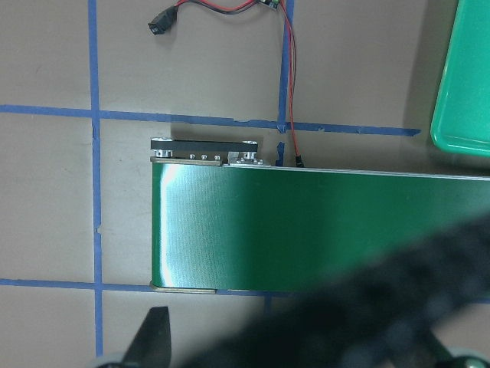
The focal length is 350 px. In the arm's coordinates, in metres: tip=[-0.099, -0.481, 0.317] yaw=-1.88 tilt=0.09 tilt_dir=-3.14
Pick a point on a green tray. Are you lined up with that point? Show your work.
Green tray: pixel (460, 130)
Where the gripper would land: (251, 193)
Error right in the image ~ 0.283 m
Error up in the image ~ 0.066 m
Image right, in the arm's axes = (cos(yaw), sin(yaw)) = (cos(-1.88), sin(-1.88)) = (-0.304, -0.953)
Image up, in the arm's axes = (-sin(yaw), cos(yaw)) = (0.953, -0.304)
Move = error right * image right + error up * image up = 0.283 * (-0.304, -0.953) + 0.066 * (0.953, -0.304) = (-0.023, -0.290) m
Goal = tip + move = (-0.099, -0.481) + (-0.023, -0.290) = (-0.122, -0.771) m
Length of the move = sqrt((-0.023)**2 + (-0.290)**2) = 0.291 m
Lined up (within 0.02 m)? 0.291 >= 0.02, so no
